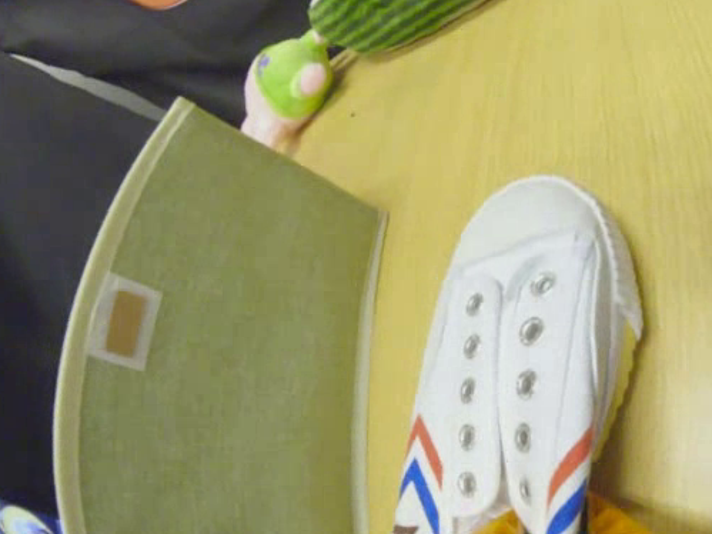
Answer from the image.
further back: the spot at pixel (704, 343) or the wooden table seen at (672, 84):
wooden table seen at (672, 84)
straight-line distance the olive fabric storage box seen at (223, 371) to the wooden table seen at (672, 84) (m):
0.29
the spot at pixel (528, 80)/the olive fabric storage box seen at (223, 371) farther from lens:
spot at pixel (528, 80)
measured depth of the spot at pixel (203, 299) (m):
0.23
